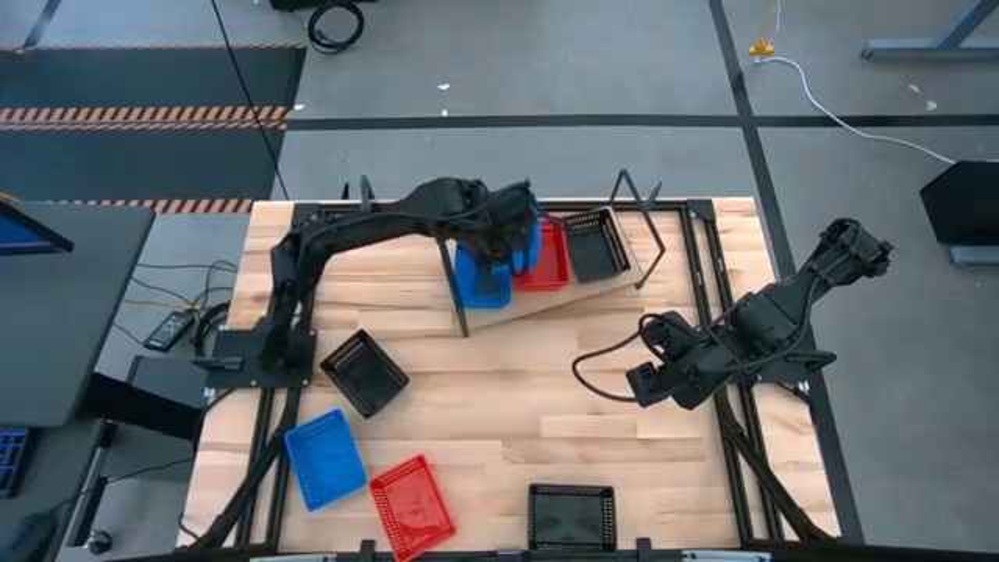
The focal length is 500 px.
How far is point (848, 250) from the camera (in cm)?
63.8
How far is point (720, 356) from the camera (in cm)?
59.9
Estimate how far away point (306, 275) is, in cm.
69.2
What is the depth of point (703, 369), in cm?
58.0
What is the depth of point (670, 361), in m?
0.722
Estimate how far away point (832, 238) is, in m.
0.698
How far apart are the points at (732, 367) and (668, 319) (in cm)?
14.0
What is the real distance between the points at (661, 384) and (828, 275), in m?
0.252
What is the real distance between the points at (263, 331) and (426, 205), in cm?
44.1
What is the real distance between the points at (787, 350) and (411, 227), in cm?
49.5
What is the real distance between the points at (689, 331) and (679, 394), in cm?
13.7
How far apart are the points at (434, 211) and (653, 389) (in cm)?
38.8
